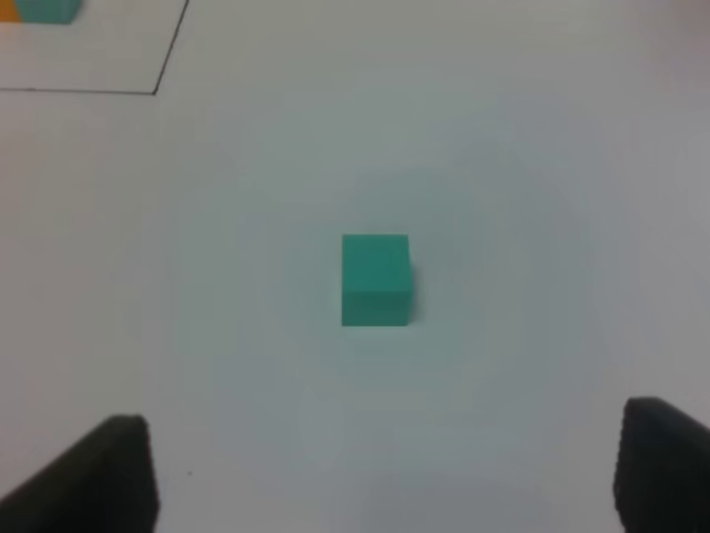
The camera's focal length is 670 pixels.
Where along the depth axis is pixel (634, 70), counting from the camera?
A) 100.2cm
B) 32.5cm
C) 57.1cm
C
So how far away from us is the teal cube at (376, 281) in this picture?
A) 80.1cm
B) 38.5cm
B
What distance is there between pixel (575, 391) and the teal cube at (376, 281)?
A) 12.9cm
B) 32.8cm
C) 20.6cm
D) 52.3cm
A
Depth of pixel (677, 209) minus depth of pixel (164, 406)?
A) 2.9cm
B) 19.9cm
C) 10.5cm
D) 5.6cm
C
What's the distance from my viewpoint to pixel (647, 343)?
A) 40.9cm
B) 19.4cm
A
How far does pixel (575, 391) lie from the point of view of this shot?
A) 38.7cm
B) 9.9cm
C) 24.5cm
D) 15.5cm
A
